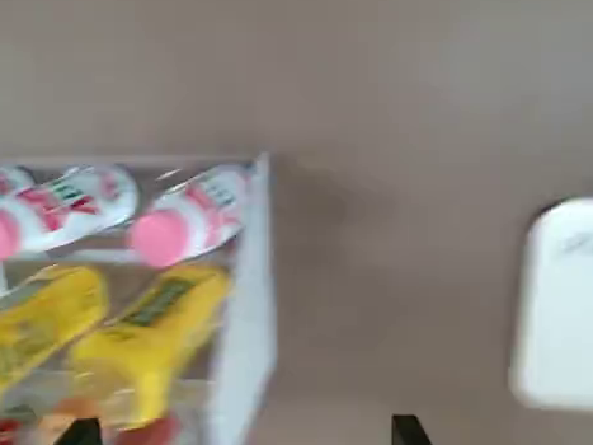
[request] how far is the spot at 10,340 from the spot at 475,60 in real life
Options: 908 millimeters | 1798 millimeters | 459 millimeters
[reply] 459 millimeters
[request] camera distance: the spot at 10,340 less than the spot at 438,382?
Options: Yes | No
[reply] Yes
[request] Give me the range from the camera to the spot at 160,151.
Options: 326 millimeters | 532 millimeters | 199 millimeters | 870 millimeters
[reply] 532 millimeters
[request] Can you tell how far the spot at 428,280 is from the camera?
Options: 359 millimeters | 521 millimeters
[reply] 521 millimeters
